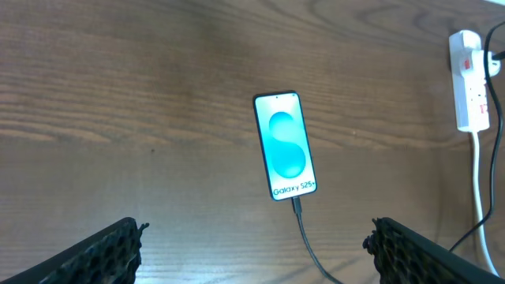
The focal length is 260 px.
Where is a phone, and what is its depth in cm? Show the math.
Location: (278, 106)
Endpoints: (274, 92), (294, 195)
Apparent size = sqrt((294 - 274)^2 + (195 - 92)^2) = 105 px
Real size: about 15.8 cm
Distance from the camera = focal length * real size / apparent size = 260 * 15.8 / 105 = 39.1 cm
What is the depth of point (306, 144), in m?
0.397
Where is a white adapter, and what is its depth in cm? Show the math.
Location: (465, 46)
Endpoints: (464, 30), (473, 132)
Apparent size = sqrt((473 - 464)^2 + (132 - 30)^2) = 102 px
Real size: about 20.7 cm
Distance from the camera = focal length * real size / apparent size = 260 * 20.7 / 102 = 52.8 cm
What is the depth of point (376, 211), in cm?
43.1
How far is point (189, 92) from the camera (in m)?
0.363
